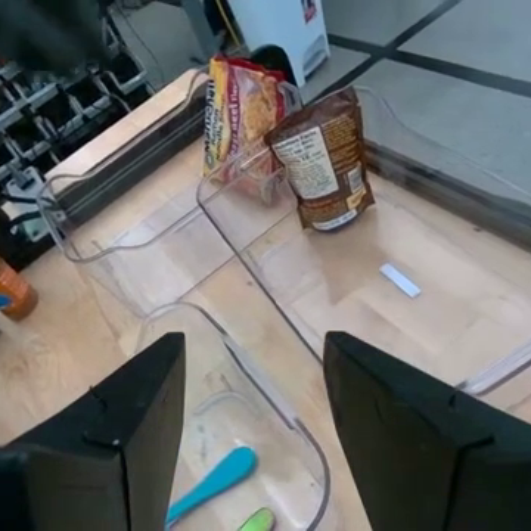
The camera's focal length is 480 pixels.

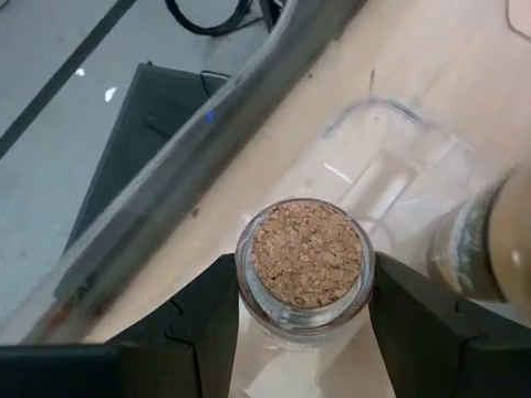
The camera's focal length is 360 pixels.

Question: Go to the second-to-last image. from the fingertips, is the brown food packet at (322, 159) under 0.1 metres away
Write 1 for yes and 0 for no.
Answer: 0

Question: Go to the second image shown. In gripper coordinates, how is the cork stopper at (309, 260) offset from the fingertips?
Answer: 0.000 metres to the right; 0.013 metres up; 0.020 metres back

